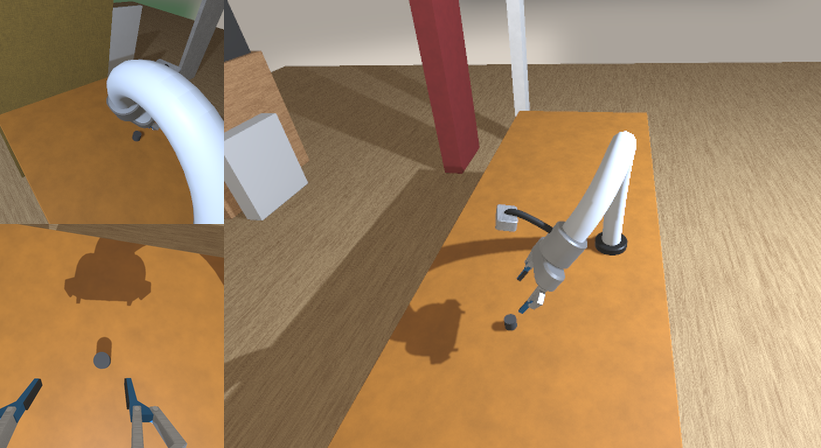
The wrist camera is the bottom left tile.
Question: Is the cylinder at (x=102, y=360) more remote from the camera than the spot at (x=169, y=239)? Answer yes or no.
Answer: No.

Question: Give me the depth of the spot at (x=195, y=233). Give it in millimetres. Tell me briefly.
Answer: The spot at (x=195, y=233) lies at roughly 1045 mm from the camera.

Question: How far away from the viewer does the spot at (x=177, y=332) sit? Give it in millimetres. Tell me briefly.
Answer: The depth of the spot at (x=177, y=332) is 273 mm.

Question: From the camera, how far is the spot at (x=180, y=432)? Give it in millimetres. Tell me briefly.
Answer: The spot at (x=180, y=432) is at a depth of 237 mm.

